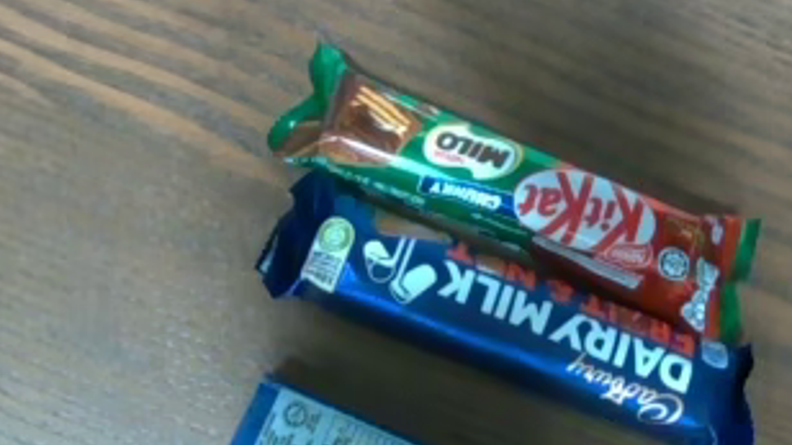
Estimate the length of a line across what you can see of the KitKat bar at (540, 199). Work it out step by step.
Actual size ≈ 13.4 cm
Edge pixels: (305, 103), (740, 282)
Size in pixels = sqrt((740 - 305)^2 + (282 - 103)^2) = 470 px
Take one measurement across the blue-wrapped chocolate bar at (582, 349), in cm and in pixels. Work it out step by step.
Actual size ≈ 13.8 cm
Edge pixels: (278, 226), (750, 417)
Size in pixels = sqrt((750 - 278)^2 + (417 - 226)^2) = 509 px
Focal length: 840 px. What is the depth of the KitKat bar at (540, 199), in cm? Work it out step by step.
Depth = focal length * actual size / size in pixels = 840 * 13.4 / 470 = 23.9 cm
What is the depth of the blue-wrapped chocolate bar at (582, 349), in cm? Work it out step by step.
Depth = focal length * actual size / size in pixels = 840 * 13.8 / 509 = 22.8 cm
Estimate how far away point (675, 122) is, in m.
0.265
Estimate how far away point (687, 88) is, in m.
0.268
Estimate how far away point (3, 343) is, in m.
0.222
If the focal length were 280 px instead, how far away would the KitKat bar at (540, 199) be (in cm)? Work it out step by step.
Depth = focal length * actual size / size in pixels = 280 * 13.4 / 470 = 8.0 cm
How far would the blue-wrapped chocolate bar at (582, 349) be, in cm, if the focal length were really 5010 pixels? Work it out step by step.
Depth = focal length * actual size / size in pixels = 5010 * 13.8 / 509 = 135.8 cm
